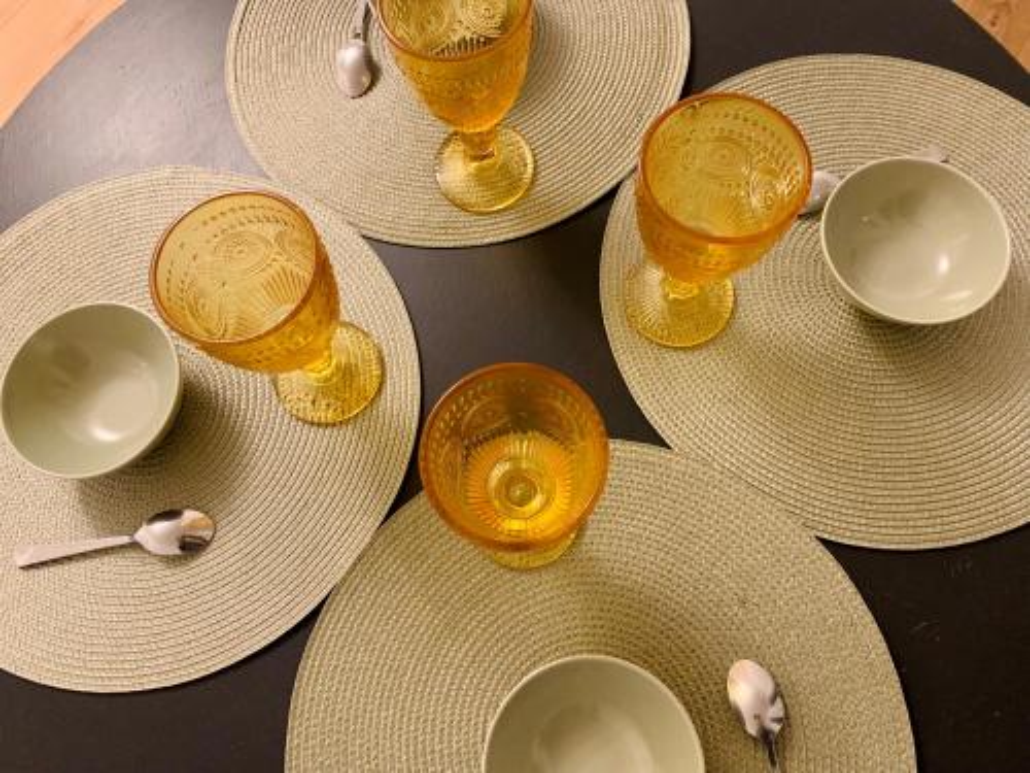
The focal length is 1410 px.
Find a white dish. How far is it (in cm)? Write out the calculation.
Location: (915, 242)
Edges: (822, 213), (1008, 271)
Size in pixels = √((1008 − 822)² + (271 − 213)²) = 195 px
Physical size ≈ 12.9 cm
Distance from the camera = focal length × physical size ÷ size in pixels = 1410 × 12.9 ÷ 195 = 93.3 cm
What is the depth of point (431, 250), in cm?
97.6
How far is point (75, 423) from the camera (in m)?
0.934
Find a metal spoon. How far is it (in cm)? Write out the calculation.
Location: (147, 536)
Edges: (15, 557), (213, 526)
Size in pixels = √((213 − 15)² + (557 − 526)²) = 200 px
Physical size ≈ 12.9 cm
Distance from the camera = focal length × physical size ÷ size in pixels = 1410 × 12.9 ÷ 200 = 90.9 cm
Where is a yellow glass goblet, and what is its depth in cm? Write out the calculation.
Location: (709, 209)
Edges: (660, 343), (752, 99)
Size in pixels = √((752 − 660)² + (343 − 99)²) = 261 px
Physical size ≈ 16.6 cm
Distance from the camera = focal length × physical size ÷ size in pixels = 1410 × 16.6 ÷ 261 = 89.7 cm
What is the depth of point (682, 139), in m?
0.890
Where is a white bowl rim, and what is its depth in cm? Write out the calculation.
Location: (950, 172)
Edges: (820, 231), (1010, 250)
Size in pixels = √((1010 − 820)² + (250 − 231)²) = 191 px
Physical size ≈ 12.4 cm
Distance from the camera = focal length × physical size ÷ size in pixels = 1410 × 12.4 ÷ 191 = 91.5 cm
